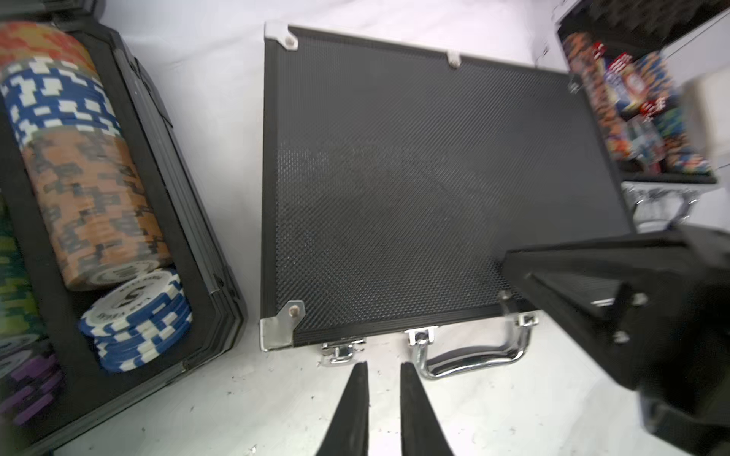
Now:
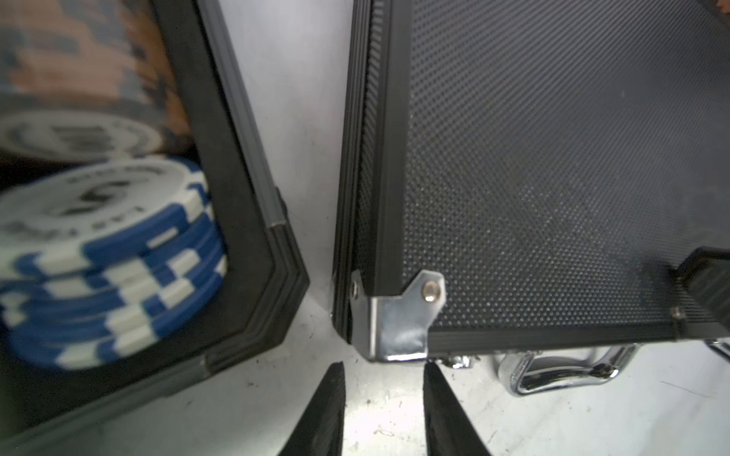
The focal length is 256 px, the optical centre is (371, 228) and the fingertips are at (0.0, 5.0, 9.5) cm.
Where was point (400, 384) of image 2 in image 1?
[336, 382]
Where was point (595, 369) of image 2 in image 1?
[509, 353]
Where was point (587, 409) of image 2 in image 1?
[511, 386]
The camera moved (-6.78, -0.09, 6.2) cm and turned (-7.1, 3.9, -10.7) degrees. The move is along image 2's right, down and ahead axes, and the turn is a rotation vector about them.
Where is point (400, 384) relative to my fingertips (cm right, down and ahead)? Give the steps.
Same point in image 1: (336, 382)
Lens distortion: small
With the camera's turn undone = (336, 382) rotated by (7.1, -3.9, 10.7) degrees = (297, 334)
Shift in x = 297 - 400 = -103 px
Pixels from centre = 297 - 371 = -74 px
Depth = (focal length * move right - pixels from centre * move ahead) / shift = (256 * (-6.78) - (-74) * 6.2) / (-103) = (-1735.68 - (-458.8)) / (-103) = -1276.88 / (-103) = 12.4 cm
Right of the camera: about 1.4 cm
Down from the camera: about 7.1 cm
Offset = (right, down, depth) - fingertips = (1.4, 7.1, 12.4) - (0.0, 5.0, 9.5) = (1.4, 2.1, 2.9) cm
Would closing now pinch that exact spot? no
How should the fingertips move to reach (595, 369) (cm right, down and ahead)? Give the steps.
Same point in image 1: (509, 353)
Lens distortion: small
With the camera's turn undone = (509, 353) rotated by (7.1, -3.9, 10.7) degrees = (460, 332)
Shift in x = 460 - 595 = -135 px
Pixels from centre = 460 - 371 = 89 px
Depth = (focal length * move right - pixels from centre * move ahead) / shift = (256 * (-6.78) - 89 * 6.2) / (-135) = (-1735.68 - 551.8) / (-135) = -2287.48 / (-135) = 16.9 cm
Right of the camera: about 14.8 cm
Down from the camera: about 8.7 cm
Offset = (right, down, depth) - fingertips = (14.8, 8.7, 16.9) - (0.0, 5.0, 9.5) = (14.8, 3.7, 7.4) cm
Would closing now pinch that exact spot? no
